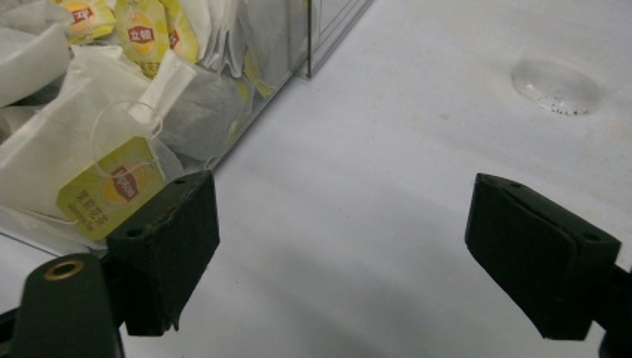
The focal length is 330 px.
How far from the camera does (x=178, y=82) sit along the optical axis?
113 millimetres

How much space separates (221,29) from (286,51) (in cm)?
4.1

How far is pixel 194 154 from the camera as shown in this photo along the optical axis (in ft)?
0.430

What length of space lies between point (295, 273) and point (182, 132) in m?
0.070

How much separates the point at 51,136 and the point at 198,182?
0.044m

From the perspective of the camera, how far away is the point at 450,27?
0.723ft

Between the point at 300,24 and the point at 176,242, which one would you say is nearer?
the point at 176,242

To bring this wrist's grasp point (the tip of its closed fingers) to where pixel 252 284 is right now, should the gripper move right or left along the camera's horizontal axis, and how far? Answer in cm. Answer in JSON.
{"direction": "left", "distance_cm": 3.4}

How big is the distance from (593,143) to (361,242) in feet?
0.444

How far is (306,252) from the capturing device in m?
0.135

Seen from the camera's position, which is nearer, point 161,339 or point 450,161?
point 161,339

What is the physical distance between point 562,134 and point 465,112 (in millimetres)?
50

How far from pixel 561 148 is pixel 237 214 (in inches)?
6.47

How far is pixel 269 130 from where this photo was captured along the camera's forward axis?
0.169 meters

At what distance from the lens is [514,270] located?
7.6 cm

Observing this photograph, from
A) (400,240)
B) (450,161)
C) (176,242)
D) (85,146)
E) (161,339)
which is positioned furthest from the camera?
(450,161)

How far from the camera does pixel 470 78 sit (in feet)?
0.632

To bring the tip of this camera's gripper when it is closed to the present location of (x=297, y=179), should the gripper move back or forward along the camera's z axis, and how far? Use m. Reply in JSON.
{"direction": "forward", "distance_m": 0.041}

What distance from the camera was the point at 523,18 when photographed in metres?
0.227

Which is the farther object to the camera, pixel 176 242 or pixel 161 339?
pixel 161 339

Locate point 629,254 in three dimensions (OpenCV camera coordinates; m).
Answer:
(0.131, 0.032, 0.135)

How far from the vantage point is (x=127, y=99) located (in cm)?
11.5

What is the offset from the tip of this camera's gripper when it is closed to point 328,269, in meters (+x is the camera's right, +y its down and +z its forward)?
(-0.003, 0.030, 0.019)

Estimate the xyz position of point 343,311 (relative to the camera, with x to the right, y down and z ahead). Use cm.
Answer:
(1.1, 5.0, 12.3)

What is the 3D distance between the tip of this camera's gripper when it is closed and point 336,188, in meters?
0.039

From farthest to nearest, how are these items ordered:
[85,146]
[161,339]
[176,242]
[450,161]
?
1. [450,161]
2. [161,339]
3. [85,146]
4. [176,242]

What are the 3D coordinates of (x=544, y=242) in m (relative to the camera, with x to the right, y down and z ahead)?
(0.049, 0.014, 0.068)
